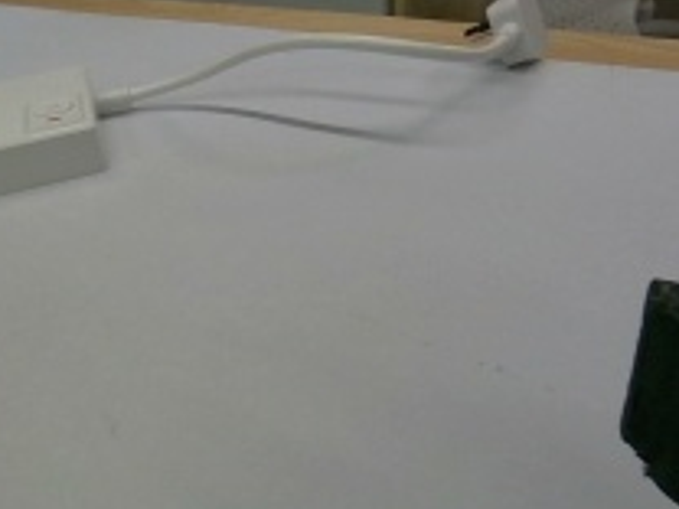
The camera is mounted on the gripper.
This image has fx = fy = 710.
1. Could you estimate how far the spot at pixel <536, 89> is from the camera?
37.4 centimeters.
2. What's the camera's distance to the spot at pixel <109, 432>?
20.4 centimeters.
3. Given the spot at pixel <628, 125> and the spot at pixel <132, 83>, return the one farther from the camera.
The spot at pixel <132, 83>.
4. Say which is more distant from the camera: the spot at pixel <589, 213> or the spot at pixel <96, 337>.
The spot at pixel <589, 213>.
